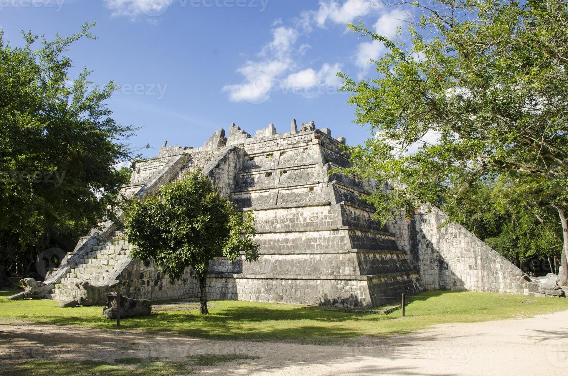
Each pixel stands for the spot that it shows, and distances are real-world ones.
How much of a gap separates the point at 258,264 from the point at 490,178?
9422 millimetres

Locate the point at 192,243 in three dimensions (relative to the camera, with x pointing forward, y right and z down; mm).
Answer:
(11195, -2720, 1648)

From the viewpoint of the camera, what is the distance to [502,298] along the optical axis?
1584 centimetres

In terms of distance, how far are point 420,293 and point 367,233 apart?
452 centimetres

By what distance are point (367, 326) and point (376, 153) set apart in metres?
4.92

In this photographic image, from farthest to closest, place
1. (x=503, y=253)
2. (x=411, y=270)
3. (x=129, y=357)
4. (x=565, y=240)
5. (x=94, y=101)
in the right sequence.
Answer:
(x=503, y=253)
(x=565, y=240)
(x=411, y=270)
(x=94, y=101)
(x=129, y=357)

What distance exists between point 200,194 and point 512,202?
16.8 m

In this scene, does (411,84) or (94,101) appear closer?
(411,84)

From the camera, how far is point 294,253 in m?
15.2

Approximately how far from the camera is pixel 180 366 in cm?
630

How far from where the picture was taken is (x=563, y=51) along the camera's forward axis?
24.8 feet

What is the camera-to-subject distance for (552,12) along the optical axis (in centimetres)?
744

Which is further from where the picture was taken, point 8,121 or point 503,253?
point 503,253

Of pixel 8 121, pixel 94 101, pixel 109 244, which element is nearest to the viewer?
pixel 8 121

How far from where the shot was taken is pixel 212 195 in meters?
11.8

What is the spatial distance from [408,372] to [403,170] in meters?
4.59

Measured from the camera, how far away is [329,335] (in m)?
9.55

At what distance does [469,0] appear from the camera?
28.5 ft

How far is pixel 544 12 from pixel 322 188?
10.3 m

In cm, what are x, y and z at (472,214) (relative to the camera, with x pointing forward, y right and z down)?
(3519, 1762, 249)

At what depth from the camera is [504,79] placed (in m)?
8.26

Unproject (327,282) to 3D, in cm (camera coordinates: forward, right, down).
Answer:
(1416, 164, 357)
